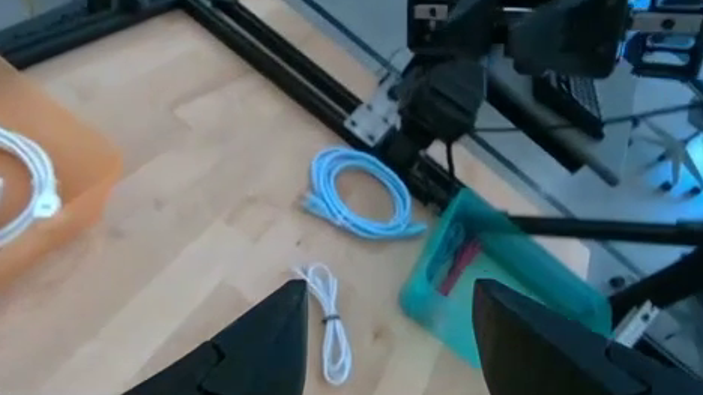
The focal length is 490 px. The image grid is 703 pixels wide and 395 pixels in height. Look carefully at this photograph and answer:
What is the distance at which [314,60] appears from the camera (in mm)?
747

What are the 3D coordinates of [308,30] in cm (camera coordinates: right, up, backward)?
(-7.0, 26.9, -79.3)

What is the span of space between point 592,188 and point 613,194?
19.4 centimetres

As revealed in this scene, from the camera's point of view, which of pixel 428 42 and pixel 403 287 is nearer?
pixel 428 42

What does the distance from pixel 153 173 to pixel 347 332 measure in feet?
0.86

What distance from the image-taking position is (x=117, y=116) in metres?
0.53

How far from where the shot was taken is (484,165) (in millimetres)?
810

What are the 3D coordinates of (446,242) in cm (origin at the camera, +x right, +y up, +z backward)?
(12.2, -5.8, -62.6)

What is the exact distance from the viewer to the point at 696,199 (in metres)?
3.56

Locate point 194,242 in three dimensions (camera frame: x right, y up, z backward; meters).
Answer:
(-0.157, -0.045, -0.482)

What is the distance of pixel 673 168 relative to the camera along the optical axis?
11.617 feet

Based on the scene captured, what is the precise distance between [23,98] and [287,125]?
11.86 inches

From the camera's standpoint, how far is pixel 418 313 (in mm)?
543

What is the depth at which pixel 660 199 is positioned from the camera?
10.780ft

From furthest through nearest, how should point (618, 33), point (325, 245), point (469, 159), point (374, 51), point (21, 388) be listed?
1. point (374, 51)
2. point (469, 159)
3. point (325, 245)
4. point (21, 388)
5. point (618, 33)

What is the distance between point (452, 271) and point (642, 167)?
3412 millimetres

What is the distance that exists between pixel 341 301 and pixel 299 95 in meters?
0.30

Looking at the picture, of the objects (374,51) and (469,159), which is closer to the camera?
(469,159)

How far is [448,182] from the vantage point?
709mm

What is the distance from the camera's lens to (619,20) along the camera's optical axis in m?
0.26

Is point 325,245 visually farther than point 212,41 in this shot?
No

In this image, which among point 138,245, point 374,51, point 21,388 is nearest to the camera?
point 21,388

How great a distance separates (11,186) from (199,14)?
36.7 centimetres
